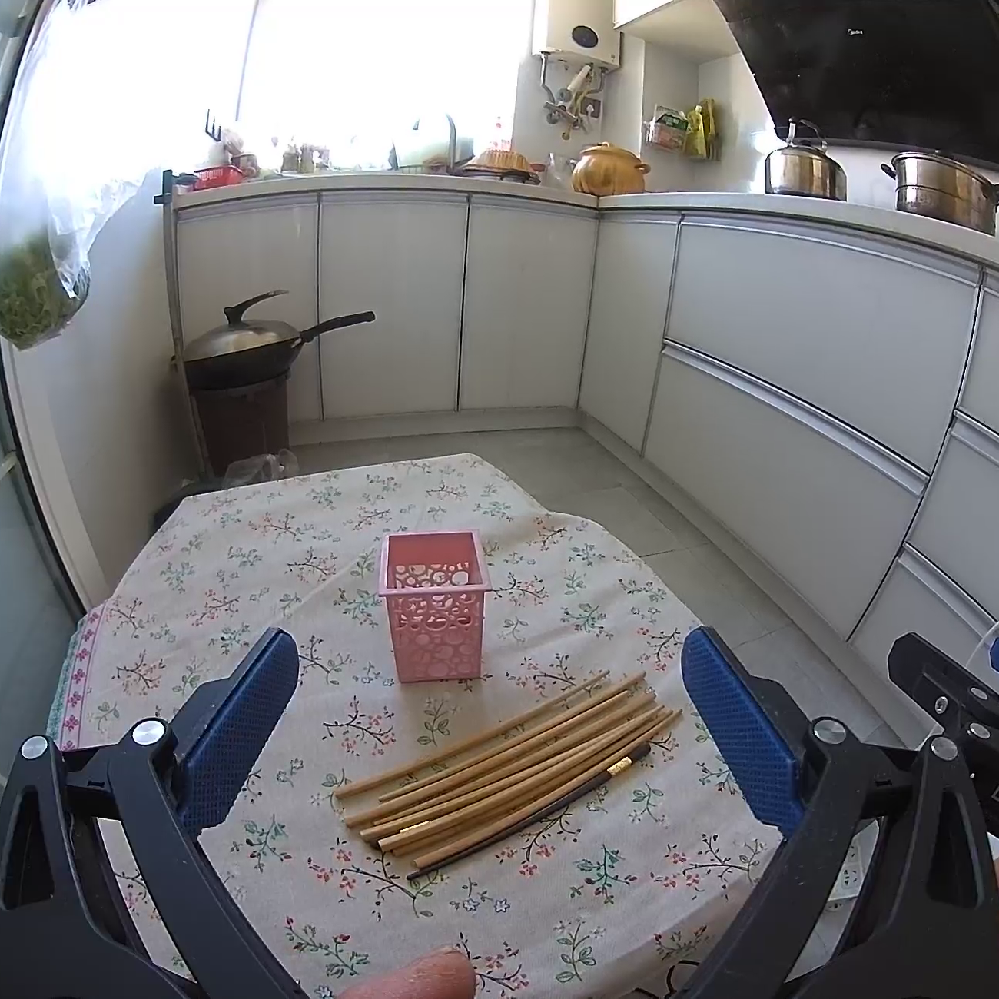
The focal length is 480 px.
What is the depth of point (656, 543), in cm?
105.0
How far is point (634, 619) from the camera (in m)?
0.448
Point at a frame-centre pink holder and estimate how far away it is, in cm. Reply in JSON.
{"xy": [432, 606], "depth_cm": 32.9}
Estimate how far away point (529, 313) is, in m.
1.347
